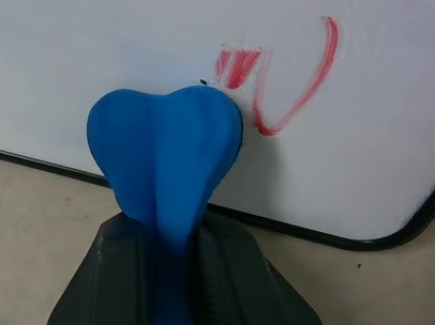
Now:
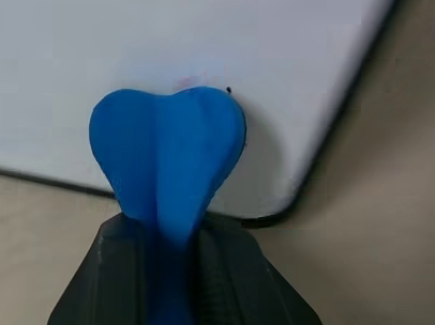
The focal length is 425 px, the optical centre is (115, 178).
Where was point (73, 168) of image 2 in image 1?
hidden
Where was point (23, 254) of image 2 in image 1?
hidden
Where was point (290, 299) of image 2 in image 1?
on the gripper
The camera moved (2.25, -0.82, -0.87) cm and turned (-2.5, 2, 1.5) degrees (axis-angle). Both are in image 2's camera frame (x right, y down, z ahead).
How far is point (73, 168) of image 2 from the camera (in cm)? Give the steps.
Match in image 1: hidden, so can't triangulate
Depth ≈ 13.3 cm
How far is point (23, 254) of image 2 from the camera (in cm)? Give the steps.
Match in image 1: hidden, so can't triangulate
Depth ≈ 13.6 cm
